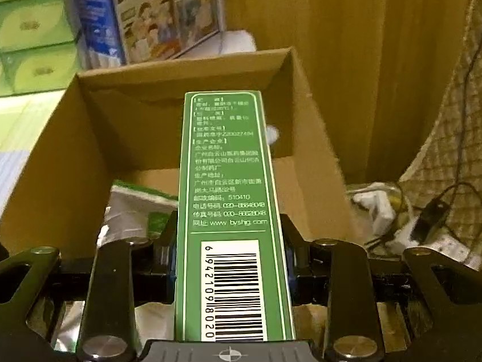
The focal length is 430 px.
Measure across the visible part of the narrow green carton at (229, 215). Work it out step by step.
Actual span ~ 2.6 cm
Opposite edges: (179, 217), (278, 215)
Apparent span = sqrt((278 - 179)**2 + (217 - 215)**2) = 99 px
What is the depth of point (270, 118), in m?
0.426
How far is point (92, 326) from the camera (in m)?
0.062
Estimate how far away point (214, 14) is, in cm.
71.5
